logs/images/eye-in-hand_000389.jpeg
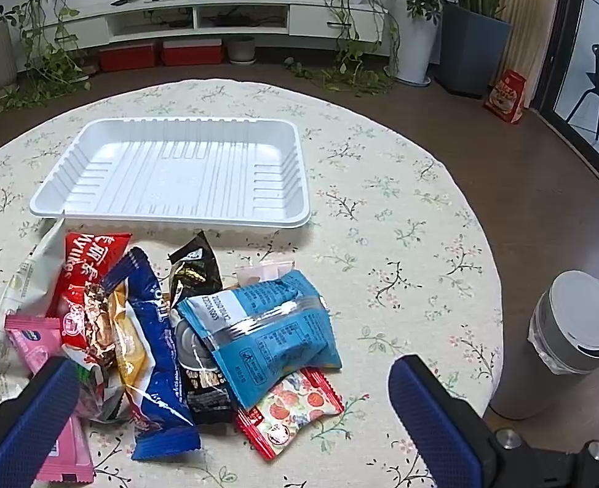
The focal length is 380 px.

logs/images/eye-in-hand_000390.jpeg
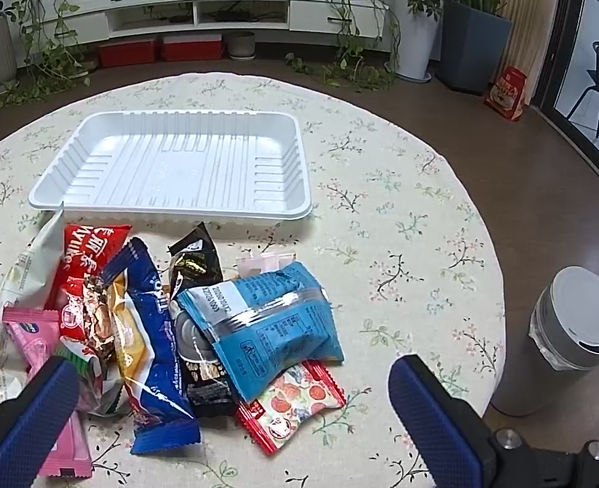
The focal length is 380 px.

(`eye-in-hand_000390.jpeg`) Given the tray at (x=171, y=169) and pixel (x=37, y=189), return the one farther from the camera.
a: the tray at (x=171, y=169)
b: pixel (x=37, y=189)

a

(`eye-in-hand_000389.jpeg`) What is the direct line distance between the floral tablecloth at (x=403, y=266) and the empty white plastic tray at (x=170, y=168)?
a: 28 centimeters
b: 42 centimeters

a

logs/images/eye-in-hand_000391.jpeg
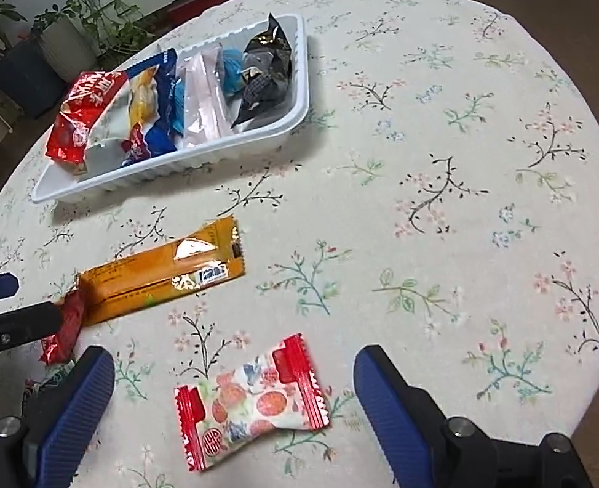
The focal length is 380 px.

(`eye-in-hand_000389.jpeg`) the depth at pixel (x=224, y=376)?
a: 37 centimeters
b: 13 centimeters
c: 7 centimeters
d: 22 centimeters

d

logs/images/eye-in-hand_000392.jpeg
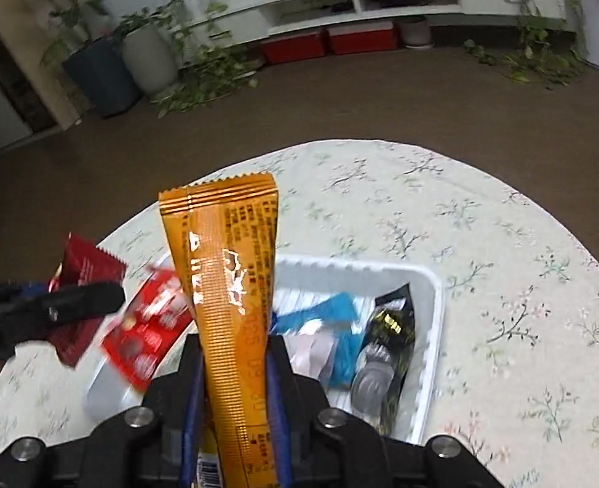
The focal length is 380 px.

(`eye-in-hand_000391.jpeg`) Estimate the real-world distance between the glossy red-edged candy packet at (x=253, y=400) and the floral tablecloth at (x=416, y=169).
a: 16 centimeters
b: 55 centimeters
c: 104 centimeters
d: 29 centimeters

a

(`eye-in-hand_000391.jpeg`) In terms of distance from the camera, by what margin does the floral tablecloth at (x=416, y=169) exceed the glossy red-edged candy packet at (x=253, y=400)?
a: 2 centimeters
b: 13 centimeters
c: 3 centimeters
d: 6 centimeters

d

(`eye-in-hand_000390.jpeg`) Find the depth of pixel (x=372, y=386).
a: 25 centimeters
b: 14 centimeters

a

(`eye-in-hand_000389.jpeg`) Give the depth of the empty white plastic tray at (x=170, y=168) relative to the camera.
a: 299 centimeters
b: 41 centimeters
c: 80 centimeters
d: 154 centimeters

b

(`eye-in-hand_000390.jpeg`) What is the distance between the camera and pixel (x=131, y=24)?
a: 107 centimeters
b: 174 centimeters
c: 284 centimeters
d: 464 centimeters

b

